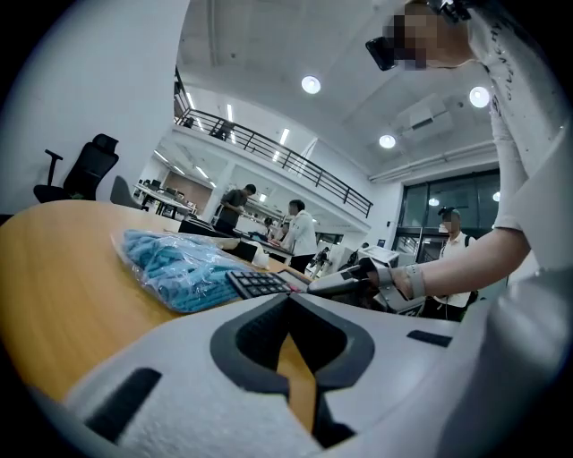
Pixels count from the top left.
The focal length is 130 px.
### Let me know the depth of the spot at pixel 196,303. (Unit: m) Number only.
0.147

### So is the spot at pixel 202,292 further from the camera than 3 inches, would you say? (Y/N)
Y

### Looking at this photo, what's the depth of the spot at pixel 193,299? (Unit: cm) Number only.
14.5

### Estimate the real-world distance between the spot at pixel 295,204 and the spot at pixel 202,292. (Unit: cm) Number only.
187.7

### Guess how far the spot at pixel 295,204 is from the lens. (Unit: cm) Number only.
196.6

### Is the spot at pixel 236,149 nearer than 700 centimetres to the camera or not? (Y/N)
Y

